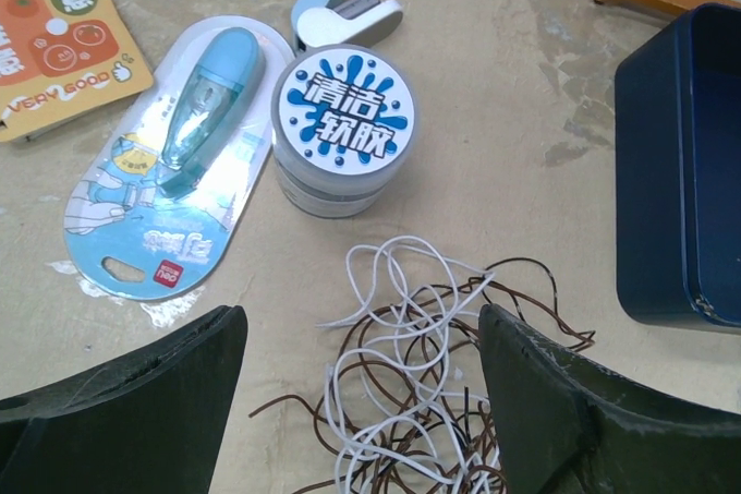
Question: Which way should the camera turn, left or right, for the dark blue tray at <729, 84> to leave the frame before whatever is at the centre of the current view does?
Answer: left

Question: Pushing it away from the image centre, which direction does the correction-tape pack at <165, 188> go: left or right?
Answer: left

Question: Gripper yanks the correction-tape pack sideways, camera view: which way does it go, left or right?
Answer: right

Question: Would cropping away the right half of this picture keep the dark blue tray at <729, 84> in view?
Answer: no

